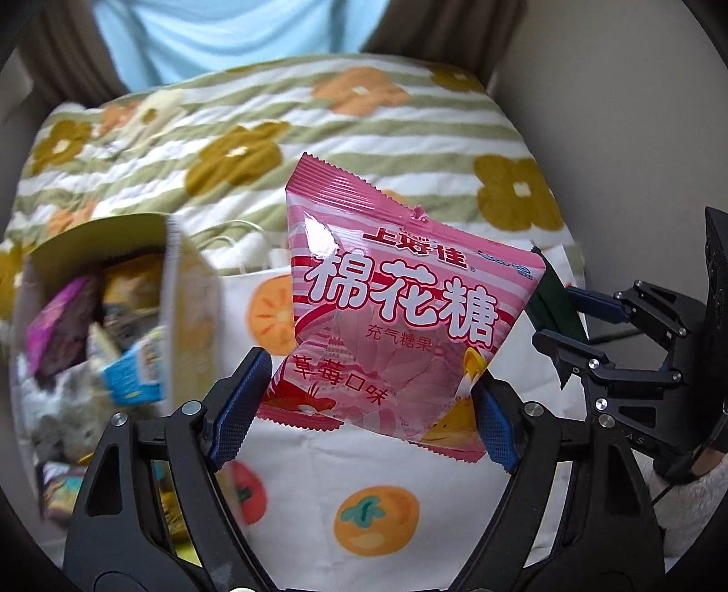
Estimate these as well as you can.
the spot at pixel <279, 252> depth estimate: 20 inches.
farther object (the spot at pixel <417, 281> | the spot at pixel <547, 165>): The spot at pixel <547, 165>.
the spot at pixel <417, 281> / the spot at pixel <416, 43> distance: 48 inches.
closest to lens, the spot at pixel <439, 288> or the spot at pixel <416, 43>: The spot at pixel <439, 288>.
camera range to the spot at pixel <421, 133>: 26 inches.
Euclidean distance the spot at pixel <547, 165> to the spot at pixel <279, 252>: 33 inches.
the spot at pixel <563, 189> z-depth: 26 inches.
